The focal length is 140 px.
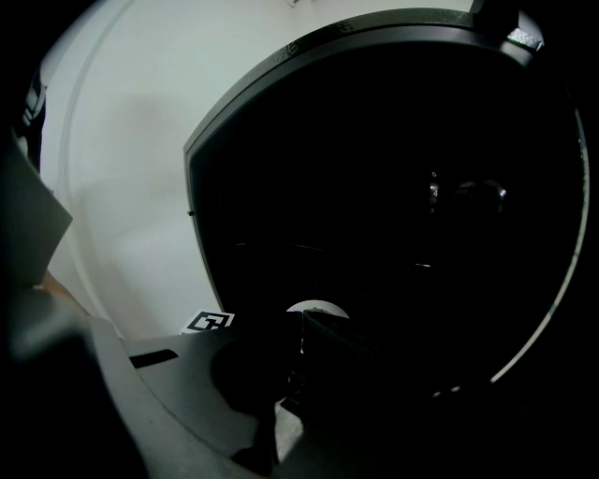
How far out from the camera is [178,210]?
31.2 centimetres

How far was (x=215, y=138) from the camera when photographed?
114 mm

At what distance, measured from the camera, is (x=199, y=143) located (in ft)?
0.41

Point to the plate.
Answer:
(316, 306)
